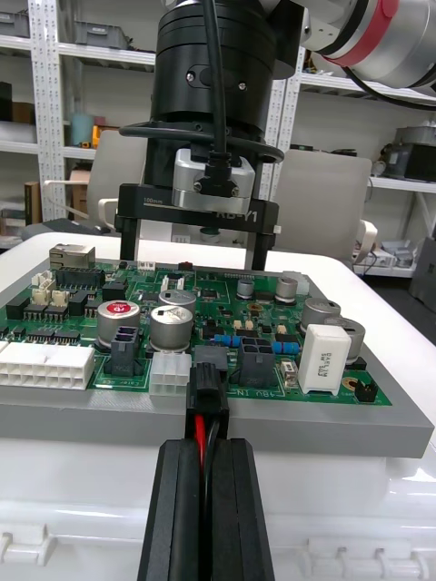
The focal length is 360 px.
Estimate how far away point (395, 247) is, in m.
3.028
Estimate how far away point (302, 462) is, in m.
0.138
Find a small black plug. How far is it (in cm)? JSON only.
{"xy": [208, 388], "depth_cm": 11.9}
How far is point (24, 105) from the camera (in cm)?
245.2
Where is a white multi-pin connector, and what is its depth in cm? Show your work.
Position in the image: (41, 364)
Edge pixels: (46, 388), (48, 344)
Apparent size = sqrt((48 - 46)^2 + (388 - 344)^2) = 44 px
True size ≈ 1.6 cm
Depth = focal length * true size / apparent size = 360 * 1.6 / 44 = 13.1 cm
